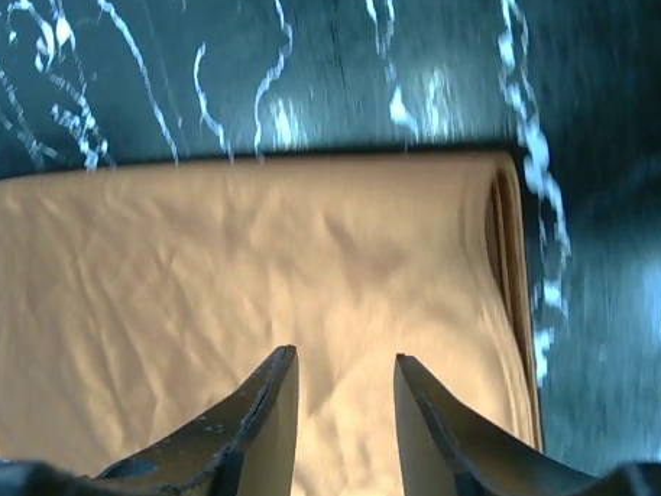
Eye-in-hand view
Give me the depth of the surface at [514, 9]. Measure in mm.
145

In this picture, how far from the camera is the surface at [482, 271]? Measure in mm.
173

Which is nearest the camera out of the surface at [182, 457] and the surface at [384, 476]?
surface at [182, 457]

The surface at [384, 476] from the surface at [334, 263], distance? Measure in mm.
103

Is the surface at [463, 437] nearer the camera than the surface at [654, 42] is? Return a boolean.
True

Depth estimate for the surface at [334, 263], please. Measure in mm.
205

Tell me how far it is between the surface at [463, 437] and the surface at [654, 42]. Measure in mm.
105

